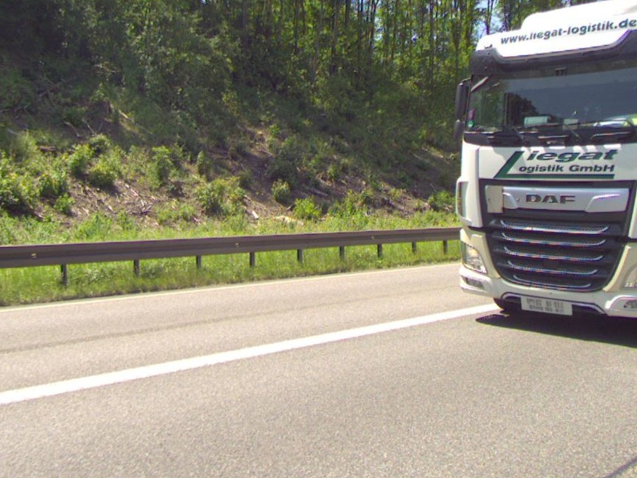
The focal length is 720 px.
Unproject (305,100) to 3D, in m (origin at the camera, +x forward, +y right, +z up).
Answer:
(46.99, -0.91, 8.68)

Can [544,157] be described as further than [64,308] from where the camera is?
No

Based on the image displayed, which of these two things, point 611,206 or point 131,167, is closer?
point 611,206

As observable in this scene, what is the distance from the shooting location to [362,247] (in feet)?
55.5

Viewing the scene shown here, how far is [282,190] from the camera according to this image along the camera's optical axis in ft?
96.6

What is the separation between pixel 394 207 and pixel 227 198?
10.4 m

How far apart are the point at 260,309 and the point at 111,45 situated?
106 ft

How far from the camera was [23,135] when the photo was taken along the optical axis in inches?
985

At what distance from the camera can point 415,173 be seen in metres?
41.7

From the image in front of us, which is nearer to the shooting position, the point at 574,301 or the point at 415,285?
the point at 574,301

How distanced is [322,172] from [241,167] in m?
5.09

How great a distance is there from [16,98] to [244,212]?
1061 centimetres

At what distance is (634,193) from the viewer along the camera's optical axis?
787 centimetres

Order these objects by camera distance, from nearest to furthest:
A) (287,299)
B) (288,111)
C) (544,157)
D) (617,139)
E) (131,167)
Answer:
1. (617,139)
2. (544,157)
3. (287,299)
4. (131,167)
5. (288,111)

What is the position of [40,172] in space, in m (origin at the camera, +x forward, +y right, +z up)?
(23.08, -9.29, 2.11)

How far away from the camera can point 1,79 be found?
29.1m

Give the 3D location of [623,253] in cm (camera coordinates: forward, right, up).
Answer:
(793, 307, -12)

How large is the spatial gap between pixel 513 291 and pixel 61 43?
3520 centimetres

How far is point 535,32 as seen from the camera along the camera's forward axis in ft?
28.6

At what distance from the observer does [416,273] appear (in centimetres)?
1428

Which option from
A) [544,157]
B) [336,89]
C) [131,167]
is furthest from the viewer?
[336,89]

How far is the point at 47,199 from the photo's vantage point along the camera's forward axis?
69.7 ft

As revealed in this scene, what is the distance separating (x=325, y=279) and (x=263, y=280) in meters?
1.12
